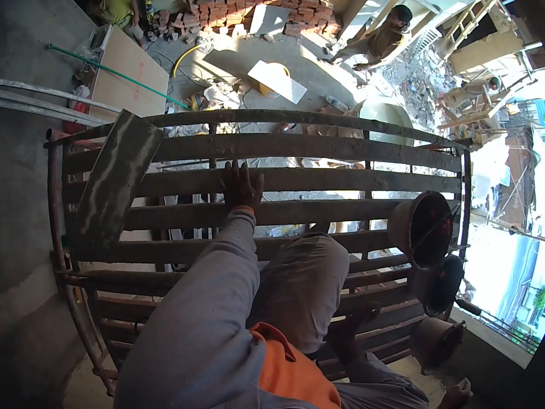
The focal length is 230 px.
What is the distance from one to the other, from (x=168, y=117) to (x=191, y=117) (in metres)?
0.07

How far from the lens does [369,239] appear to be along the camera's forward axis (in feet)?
2.35

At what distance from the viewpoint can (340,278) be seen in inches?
17.21

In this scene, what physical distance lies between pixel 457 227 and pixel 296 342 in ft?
2.99

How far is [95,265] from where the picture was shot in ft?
3.55

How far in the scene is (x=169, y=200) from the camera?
1840 mm

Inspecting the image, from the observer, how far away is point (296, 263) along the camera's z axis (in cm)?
44.0

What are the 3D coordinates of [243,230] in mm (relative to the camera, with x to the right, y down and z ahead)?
(-58, 53, 458)

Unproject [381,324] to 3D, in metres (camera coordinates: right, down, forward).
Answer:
(0.457, 0.487, 0.756)

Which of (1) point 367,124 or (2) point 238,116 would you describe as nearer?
(2) point 238,116

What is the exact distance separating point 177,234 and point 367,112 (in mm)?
2185

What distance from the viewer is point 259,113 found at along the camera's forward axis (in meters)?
0.61

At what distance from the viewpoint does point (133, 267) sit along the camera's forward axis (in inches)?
67.02

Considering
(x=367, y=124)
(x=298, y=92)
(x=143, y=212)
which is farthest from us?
(x=298, y=92)

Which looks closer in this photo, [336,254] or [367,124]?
[336,254]

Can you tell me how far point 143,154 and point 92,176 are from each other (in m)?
0.16

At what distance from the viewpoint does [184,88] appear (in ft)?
7.14

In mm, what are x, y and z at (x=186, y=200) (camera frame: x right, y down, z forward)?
(-799, -39, 1998)

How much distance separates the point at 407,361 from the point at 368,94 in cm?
290.3

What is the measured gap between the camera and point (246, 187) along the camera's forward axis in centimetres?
59.0

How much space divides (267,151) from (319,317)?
0.44 meters

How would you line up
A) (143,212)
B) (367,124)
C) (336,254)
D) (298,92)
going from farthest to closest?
(298,92)
(367,124)
(143,212)
(336,254)
